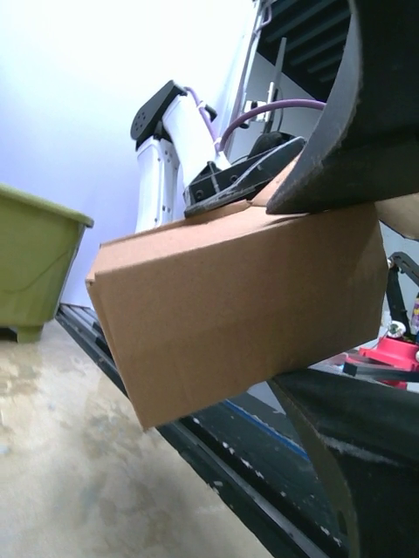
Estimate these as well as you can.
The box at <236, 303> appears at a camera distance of 0.114m.
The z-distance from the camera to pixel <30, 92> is 0.659m.
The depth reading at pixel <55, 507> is 0.158m.
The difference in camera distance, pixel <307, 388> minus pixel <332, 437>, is 0.033m.
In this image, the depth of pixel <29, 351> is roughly 0.379m.
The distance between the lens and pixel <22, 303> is 0.383m.
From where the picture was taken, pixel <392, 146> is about 0.066m away.
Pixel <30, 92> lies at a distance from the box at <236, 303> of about 0.750m.
